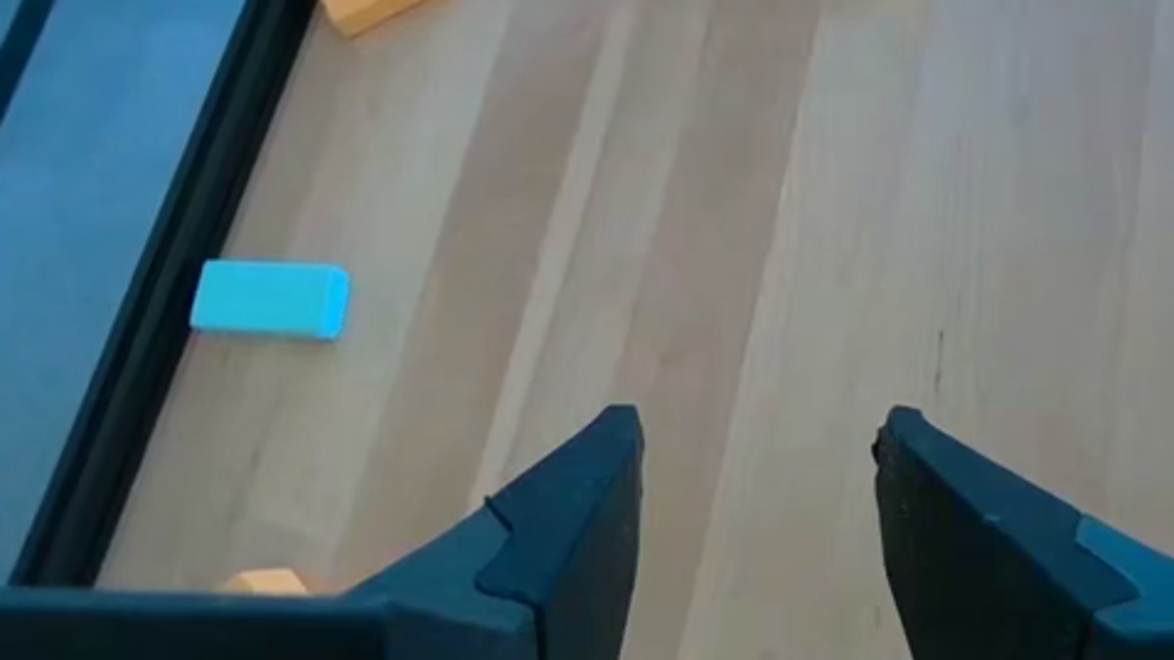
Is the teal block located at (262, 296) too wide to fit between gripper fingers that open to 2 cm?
yes

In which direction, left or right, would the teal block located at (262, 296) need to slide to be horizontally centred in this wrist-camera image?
right

